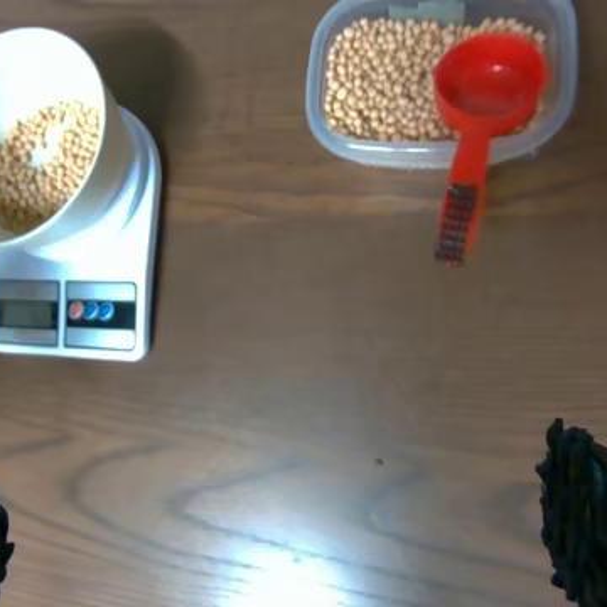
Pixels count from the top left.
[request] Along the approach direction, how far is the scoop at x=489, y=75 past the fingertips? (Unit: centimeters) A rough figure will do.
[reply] Roughly 31 cm.
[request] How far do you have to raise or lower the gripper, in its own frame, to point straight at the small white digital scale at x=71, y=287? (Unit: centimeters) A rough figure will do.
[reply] It's 11 cm down in the gripper's frame.
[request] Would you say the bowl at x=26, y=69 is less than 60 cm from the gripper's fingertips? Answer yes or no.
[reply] Yes
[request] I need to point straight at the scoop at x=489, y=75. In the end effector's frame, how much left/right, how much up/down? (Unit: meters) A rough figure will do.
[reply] Shift 0.15 m right and 0.06 m up.
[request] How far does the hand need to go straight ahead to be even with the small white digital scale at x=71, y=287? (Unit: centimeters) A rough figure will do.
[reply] Approximately 34 cm.
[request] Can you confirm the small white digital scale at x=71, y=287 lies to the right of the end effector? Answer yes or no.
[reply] No
